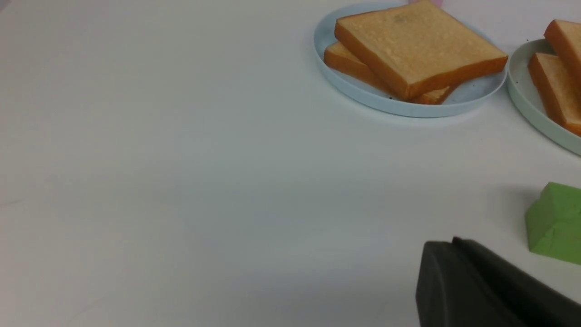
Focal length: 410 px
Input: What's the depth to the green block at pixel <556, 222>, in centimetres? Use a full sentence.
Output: The green block at pixel <556, 222> is at a depth of 24.8 centimetres.
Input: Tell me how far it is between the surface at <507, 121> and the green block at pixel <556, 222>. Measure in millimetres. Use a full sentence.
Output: Taking depth into account, the surface at <507, 121> and the green block at pixel <556, 222> are 146 millimetres apart.
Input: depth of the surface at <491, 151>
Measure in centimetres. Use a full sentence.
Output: Measured from the camera, the surface at <491, 151> is 34.0 centimetres away.
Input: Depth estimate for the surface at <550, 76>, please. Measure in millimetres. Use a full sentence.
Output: Seen from the camera, the surface at <550, 76> lies at a depth of 379 millimetres.
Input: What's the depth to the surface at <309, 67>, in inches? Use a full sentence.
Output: The depth of the surface at <309, 67> is 15.9 inches.
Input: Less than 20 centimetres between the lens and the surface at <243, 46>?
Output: No.
